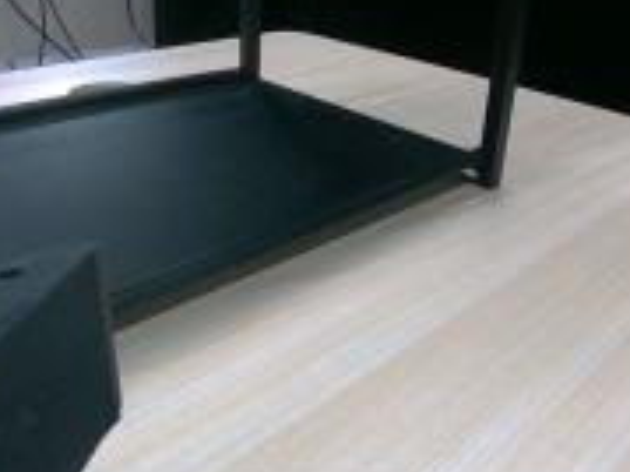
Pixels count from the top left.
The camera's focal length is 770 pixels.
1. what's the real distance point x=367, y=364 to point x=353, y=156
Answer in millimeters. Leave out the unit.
165
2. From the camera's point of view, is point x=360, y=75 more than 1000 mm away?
nope
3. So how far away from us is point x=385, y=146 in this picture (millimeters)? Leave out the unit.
402
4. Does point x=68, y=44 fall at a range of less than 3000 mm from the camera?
yep
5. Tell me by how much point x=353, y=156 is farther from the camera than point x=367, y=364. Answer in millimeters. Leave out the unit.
144
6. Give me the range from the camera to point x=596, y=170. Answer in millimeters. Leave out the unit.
409
